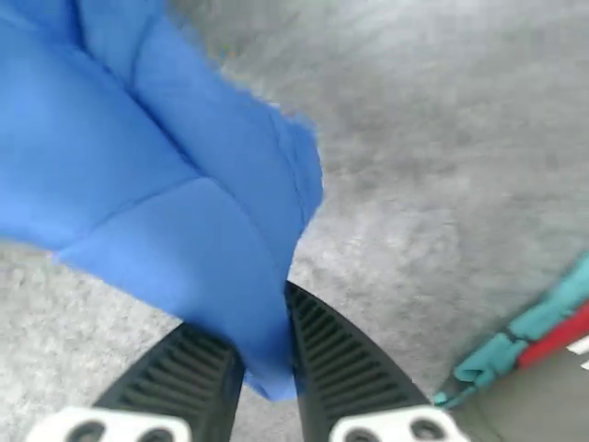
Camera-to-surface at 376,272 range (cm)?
20.9 cm
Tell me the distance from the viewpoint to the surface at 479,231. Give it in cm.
20.0 cm
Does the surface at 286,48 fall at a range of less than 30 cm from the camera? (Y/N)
Y
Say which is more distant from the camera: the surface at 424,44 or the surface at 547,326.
The surface at 547,326
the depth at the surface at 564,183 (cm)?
19.1 cm
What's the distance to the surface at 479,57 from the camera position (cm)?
16.8 cm
